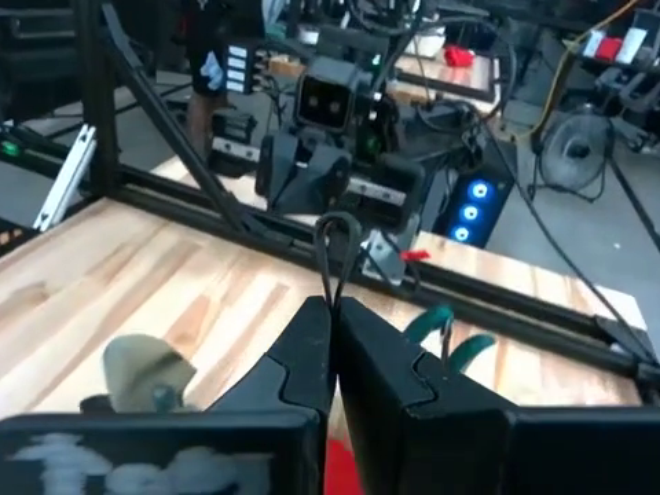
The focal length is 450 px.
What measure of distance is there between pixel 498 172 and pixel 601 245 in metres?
1.08

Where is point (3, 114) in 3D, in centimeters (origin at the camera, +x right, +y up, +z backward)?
(-50.4, 20.5, -64.9)

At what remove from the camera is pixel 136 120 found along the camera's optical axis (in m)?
2.96

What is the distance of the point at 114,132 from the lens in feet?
1.93

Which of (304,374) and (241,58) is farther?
(241,58)

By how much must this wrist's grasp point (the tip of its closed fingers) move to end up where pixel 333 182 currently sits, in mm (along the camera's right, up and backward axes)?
(0, 69, -241)

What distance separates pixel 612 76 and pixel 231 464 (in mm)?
4198

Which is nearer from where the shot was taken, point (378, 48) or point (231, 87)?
point (378, 48)

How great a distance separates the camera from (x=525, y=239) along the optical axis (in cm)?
251.2

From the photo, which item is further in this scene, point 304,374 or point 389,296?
point 389,296

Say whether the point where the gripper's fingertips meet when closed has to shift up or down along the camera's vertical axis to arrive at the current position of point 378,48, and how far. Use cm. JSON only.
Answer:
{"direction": "up", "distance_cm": 19.6}

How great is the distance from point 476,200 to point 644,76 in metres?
2.38

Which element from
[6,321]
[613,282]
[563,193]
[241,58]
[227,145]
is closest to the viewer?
[227,145]

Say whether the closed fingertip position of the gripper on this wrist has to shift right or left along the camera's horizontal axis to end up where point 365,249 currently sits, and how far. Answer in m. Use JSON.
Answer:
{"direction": "right", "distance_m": 0.039}

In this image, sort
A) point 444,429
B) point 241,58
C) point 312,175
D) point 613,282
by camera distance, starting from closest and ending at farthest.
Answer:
point 444,429
point 312,175
point 241,58
point 613,282

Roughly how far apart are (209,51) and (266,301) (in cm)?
154.4

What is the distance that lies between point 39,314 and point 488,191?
6.169ft

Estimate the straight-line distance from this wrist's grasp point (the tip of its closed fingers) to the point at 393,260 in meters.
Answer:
0.46

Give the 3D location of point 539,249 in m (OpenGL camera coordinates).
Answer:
(1.110, -0.010, -2.456)

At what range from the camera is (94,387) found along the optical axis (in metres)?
0.38

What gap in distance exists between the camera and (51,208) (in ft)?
1.82

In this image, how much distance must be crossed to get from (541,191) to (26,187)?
306.8 cm

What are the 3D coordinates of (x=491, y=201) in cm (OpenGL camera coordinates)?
(71.1, 20.5, -203.4)

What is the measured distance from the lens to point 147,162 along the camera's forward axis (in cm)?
244.5

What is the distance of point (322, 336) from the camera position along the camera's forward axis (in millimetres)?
82

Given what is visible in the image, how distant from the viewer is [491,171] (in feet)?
6.51

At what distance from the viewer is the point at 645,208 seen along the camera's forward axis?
3.12 m
